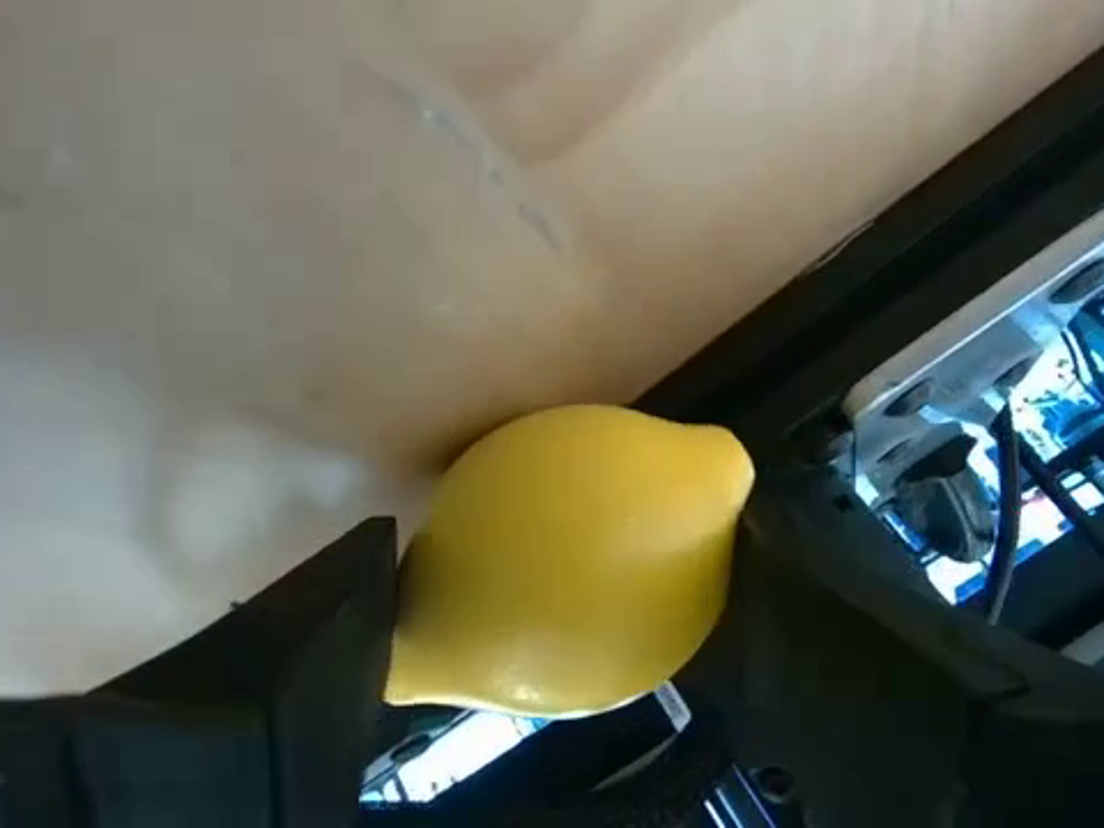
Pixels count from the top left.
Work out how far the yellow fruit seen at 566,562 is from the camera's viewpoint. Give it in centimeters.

9.1

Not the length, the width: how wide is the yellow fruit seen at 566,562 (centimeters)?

4.2

